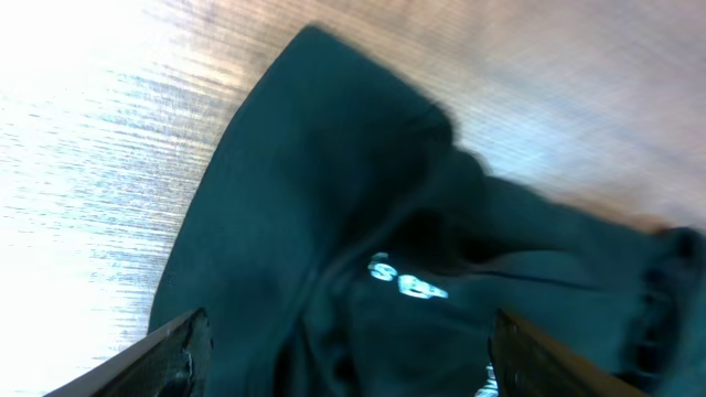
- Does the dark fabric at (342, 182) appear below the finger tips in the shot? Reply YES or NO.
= NO
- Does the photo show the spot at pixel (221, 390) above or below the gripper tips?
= below
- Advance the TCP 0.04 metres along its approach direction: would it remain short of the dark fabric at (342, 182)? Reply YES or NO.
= YES
